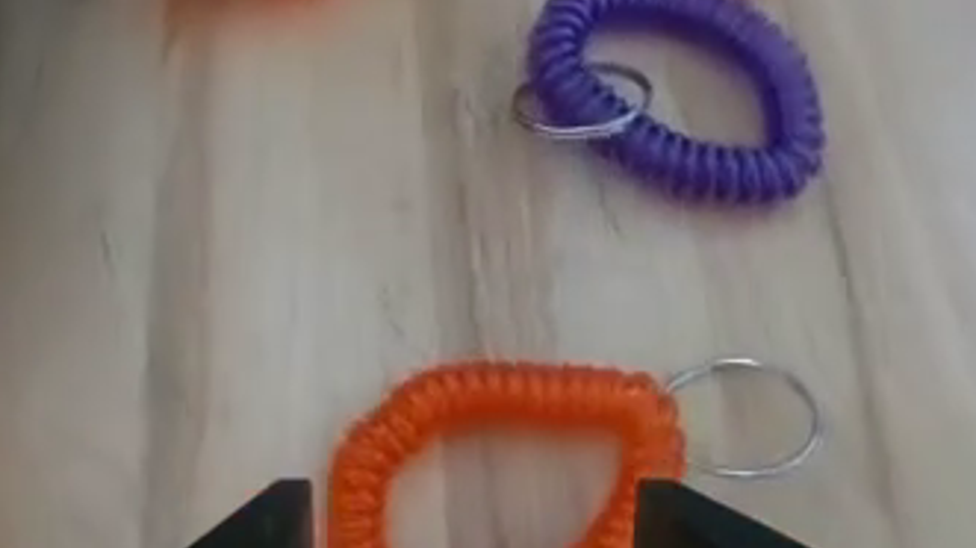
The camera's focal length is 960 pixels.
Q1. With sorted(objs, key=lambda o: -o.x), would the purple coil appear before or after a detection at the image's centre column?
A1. before

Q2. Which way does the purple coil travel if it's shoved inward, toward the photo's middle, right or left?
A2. left

